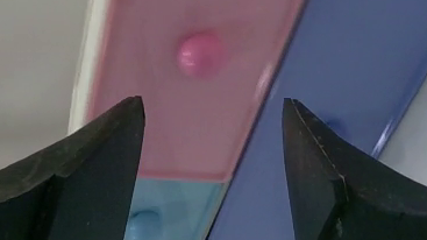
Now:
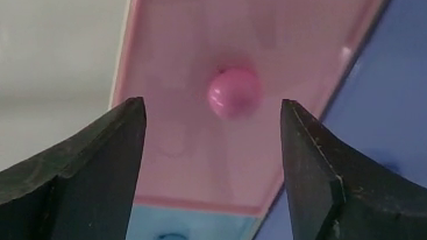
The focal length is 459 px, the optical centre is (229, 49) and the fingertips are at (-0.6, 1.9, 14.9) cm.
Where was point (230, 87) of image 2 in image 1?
[198, 50]
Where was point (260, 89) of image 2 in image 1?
[223, 52]
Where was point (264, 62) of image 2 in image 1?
[226, 28]
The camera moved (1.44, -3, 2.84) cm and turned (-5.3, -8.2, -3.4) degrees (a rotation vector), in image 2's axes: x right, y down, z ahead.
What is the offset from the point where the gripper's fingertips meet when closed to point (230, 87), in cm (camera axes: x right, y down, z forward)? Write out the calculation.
In image 1: (198, 50)
Lens distortion: small
Corrected for the turn = (198, 50) rotated by (5.3, 8.2, 3.4) degrees = (265, 7)
Disparity in y = 7 - 87 = -80 px
Pixels from centre = 7 - 49 = -42 px
Depth = (focal length * move down - pixels from centre * move ahead) / disparity = (459 * (-3) - (-42) * 2.84) / (-80) = (-1377 - (-119.28)) / (-80) = -1257.72 / (-80) = 15.7 cm
Right of the camera = (x - centre x) * depth / focal length = (230 - 229) * 15.7 / 459 = 0.0 cm
Down from the camera = (y - centre y) * depth / focal length = (87 - 49) * 15.7 / 459 = 1.3 cm
Offset = (right, down, depth) - fingertips = (0.0, 1.3, 15.7) - (-0.6, 1.9, 14.9) = (0.6, -0.6, 0.8) cm
Is that point where the fingertips would close? maybe
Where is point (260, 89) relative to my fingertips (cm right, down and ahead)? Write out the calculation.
In image 1: (223, 52)
Lens distortion: small
Corrected for the turn = (223, 52) rotated by (5.3, 8.2, 3.4) degrees = (290, 11)
Disparity in y = 11 - 89 = -78 px
Pixels from centre = 11 - 49 = -38 px
Depth = (focal length * move down - pixels from centre * move ahead) / disparity = (459 * (-3) - (-38) * 2.84) / (-78) = (-1377 - (-107.92)) / (-78) = -1269.08 / (-78) = 16.3 cm
Right of the camera = (x - centre x) * depth / focal length = (260 - 229) * 16.3 / 459 = 1.1 cm
Down from the camera = (y - centre y) * depth / focal length = (89 - 49) * 16.3 / 459 = 1.4 cm
Offset = (right, down, depth) - fingertips = (1.1, 1.4, 16.3) - (-0.6, 1.9, 14.9) = (1.7, -0.5, 1.4) cm
Is that point where the fingertips would close? maybe
